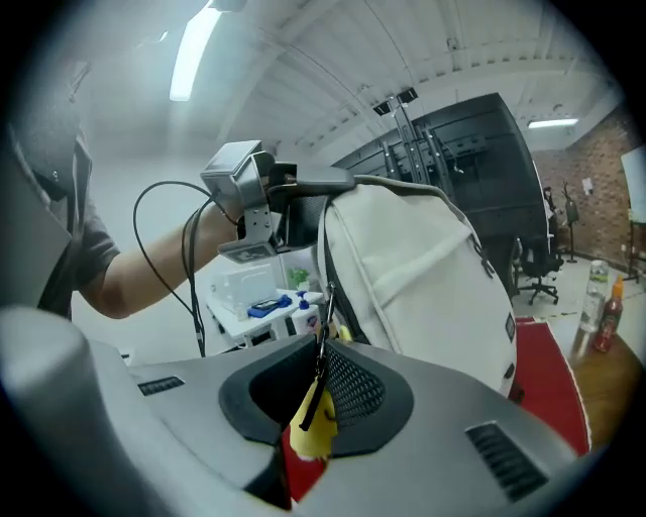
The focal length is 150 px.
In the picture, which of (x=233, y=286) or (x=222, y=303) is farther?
(x=222, y=303)

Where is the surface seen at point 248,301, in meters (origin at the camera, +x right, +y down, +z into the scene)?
(-0.464, 0.272, 0.861)

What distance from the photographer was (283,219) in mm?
191

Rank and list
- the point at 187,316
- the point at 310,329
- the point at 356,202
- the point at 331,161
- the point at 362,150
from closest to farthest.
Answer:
1. the point at 356,202
2. the point at 310,329
3. the point at 362,150
4. the point at 187,316
5. the point at 331,161

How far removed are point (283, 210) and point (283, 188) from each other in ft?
0.101

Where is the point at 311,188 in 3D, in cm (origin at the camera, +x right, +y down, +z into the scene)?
(-1.5, -8.0, 16.9)

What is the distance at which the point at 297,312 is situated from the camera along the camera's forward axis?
1.522ft

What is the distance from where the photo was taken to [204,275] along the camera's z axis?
1450 millimetres

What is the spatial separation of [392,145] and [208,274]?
2043mm

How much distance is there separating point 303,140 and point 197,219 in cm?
287.8

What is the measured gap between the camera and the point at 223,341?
1.467 m

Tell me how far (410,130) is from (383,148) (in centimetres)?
21.5

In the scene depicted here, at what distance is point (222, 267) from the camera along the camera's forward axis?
1.606 m

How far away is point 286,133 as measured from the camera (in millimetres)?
2008

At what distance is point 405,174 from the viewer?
2.141ft

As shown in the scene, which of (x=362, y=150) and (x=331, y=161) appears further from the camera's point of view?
(x=331, y=161)

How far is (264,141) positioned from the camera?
205.4cm

